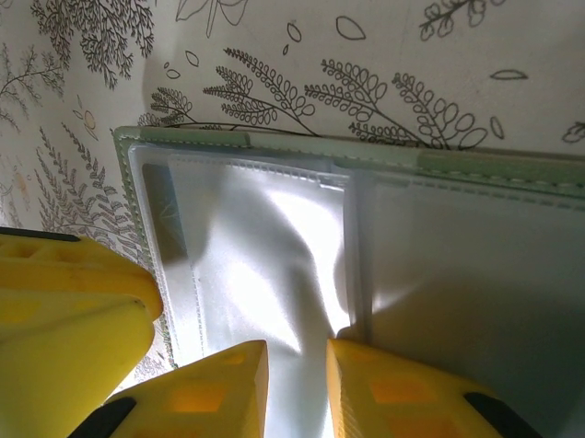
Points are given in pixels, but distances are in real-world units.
How far off is the point at column 245, row 209 from the point at column 390, row 184? -> 41 millimeters
I need the actual distance from the point at column 212, row 28 to the point at column 371, row 129, not the on-screen one. -> 49 millimeters
dist the point at column 129, row 72 to the point at column 287, row 336? -> 97 millimeters
camera distance: the point at column 287, row 336 less than the point at column 371, row 129? -> no
Quick one: depth of the point at column 390, row 184? -> 70 millimeters
In this picture, how far from the camera is the point at column 212, row 28? -> 88 millimeters
Which lies at the greater depth: the point at column 464, row 275 or the point at column 245, row 209? -> the point at column 245, row 209
